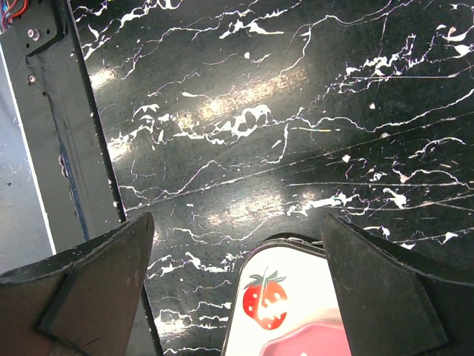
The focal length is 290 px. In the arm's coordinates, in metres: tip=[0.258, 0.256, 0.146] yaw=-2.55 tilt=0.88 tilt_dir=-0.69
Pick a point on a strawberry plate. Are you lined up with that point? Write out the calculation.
Strawberry plate: pixel (270, 297)
Going straight down, the gripper lands at: (285, 195)
Gap right in the image ≈ -0.014 m
Gap up in the image ≈ -0.101 m
Image right, in the arm's axes = (cos(yaw), sin(yaw)) = (cos(-2.55), sin(-2.55)) = (-0.830, -0.558)
Image up, in the arm's axes = (-sin(yaw), cos(yaw)) = (0.558, -0.830)
Move = gap right × image right + gap up × image up = -0.014 × (-0.830, -0.558) + (-0.101) × (0.558, -0.830) = (-0.045, 0.092) m
Goal = tip + move = (0.258, 0.256) + (-0.045, 0.092) = (0.213, 0.348) m
Length of the move = √((-0.045)² + 0.092²) = 0.102 m
Lined up (within 0.02 m)? 0.102 ≥ 0.02, so no
